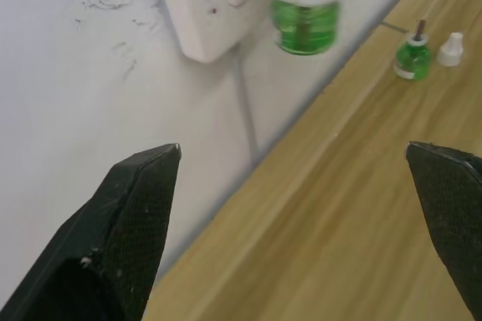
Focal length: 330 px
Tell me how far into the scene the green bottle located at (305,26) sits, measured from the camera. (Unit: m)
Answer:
0.202 m or so.
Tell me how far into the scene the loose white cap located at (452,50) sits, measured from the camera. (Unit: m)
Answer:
0.409 m or so.
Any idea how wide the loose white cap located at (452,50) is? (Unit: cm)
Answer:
About 2.6 cm.
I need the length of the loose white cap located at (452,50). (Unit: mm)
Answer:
around 42 mm
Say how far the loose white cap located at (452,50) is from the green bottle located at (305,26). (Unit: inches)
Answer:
About 11.6 in.
